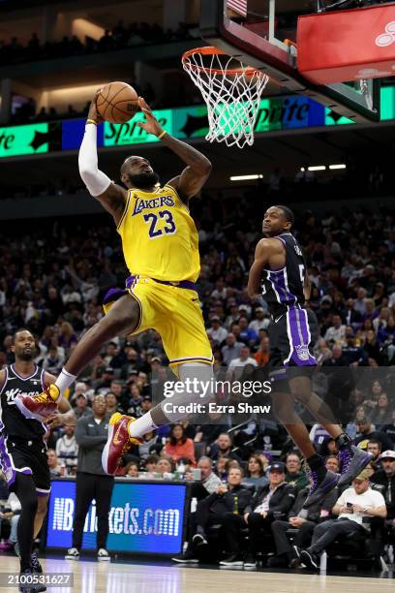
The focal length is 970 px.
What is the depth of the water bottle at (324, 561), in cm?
1134.4
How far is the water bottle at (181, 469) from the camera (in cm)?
1282.8
